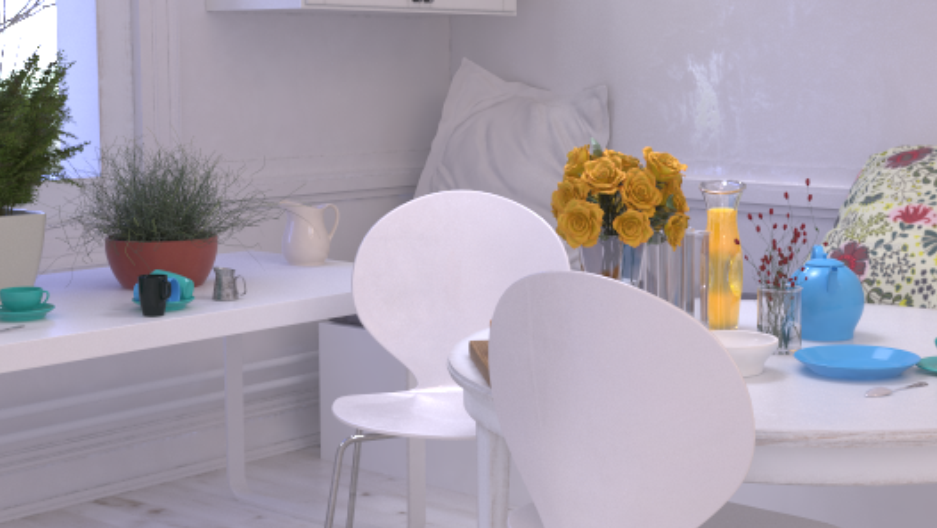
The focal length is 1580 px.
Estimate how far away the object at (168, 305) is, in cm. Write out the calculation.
Opposite edges: (131, 303), (193, 300)
Physical span ≈ 12.1 cm
Span in the image = √((193 − 131)² + (303 − 300)²) = 62 px
Depth = focal length × physical span / span in the image = 1580 × 12.1 / 62 = 308.4 cm
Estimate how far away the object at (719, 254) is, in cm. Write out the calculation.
Opposite edges: (721, 179), (721, 329)
Physical span ≈ 26.6 cm
Span in the image = 329 − 179 = 150 px
Depth = focal length × physical span / span in the image = 1580 × 26.6 / 150 = 280.2 cm
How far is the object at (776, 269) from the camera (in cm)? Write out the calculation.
Opposite edges: (780, 185), (780, 353)
Physical span ≈ 27.7 cm
Span in the image = 353 − 185 = 168 px
Depth = focal length × physical span / span in the image = 1580 × 27.7 / 168 = 260.5 cm
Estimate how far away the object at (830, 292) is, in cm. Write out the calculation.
Opposite edges: (820, 244), (830, 342)
Physical span ≈ 17.2 cm
Span in the image = √((830 − 820)² + (342 − 244)²) = 99 px
Depth = focal length × physical span / span in the image = 1580 × 17.2 / 99 = 274.5 cm
